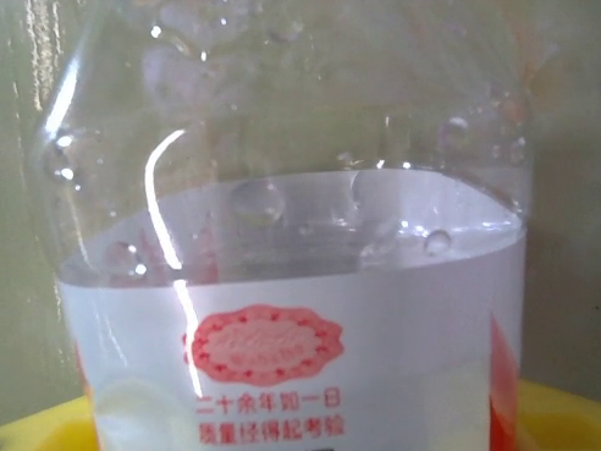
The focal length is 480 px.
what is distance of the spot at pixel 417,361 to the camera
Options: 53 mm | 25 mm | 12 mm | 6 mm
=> 53 mm
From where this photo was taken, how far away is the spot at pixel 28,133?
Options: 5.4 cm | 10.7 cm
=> 10.7 cm
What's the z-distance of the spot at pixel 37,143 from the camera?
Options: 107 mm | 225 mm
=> 107 mm
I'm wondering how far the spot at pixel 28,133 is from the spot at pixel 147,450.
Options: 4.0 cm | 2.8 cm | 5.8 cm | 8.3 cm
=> 8.3 cm
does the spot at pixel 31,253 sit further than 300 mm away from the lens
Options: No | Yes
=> No
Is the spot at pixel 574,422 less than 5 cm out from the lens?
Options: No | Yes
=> No
